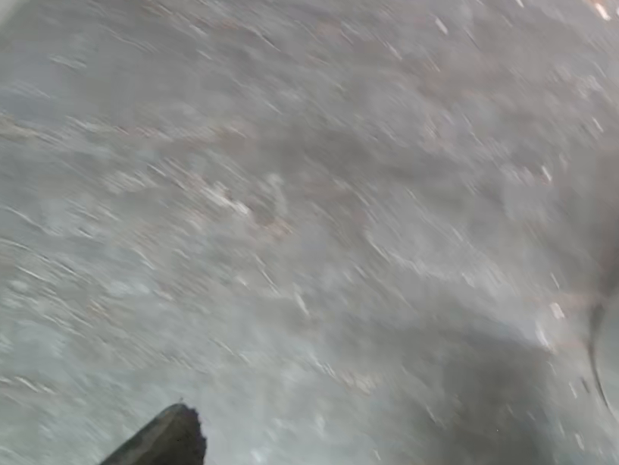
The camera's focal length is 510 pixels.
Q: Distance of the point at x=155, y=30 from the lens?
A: Roughly 0.279 m.
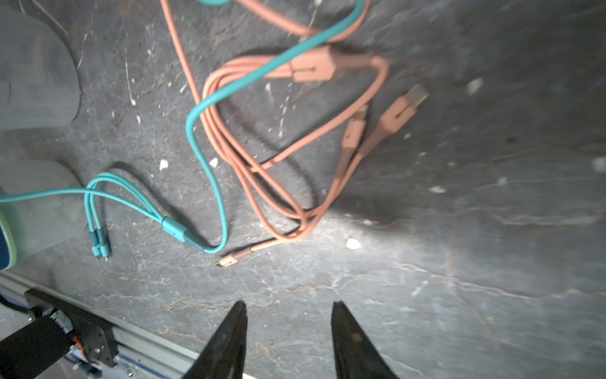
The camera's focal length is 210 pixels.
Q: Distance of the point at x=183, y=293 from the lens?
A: Roughly 0.213 m.
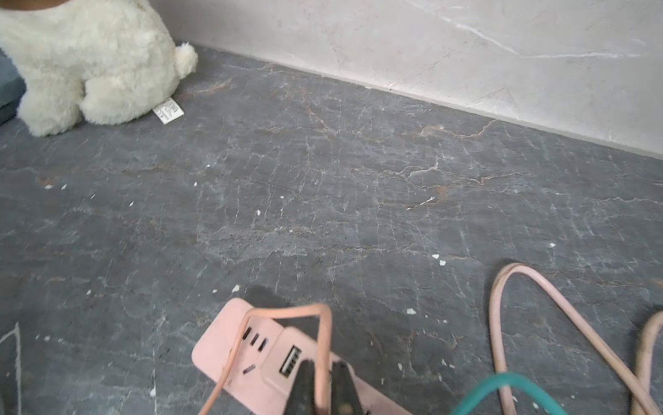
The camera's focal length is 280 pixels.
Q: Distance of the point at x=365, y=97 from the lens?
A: Roughly 0.369 m.
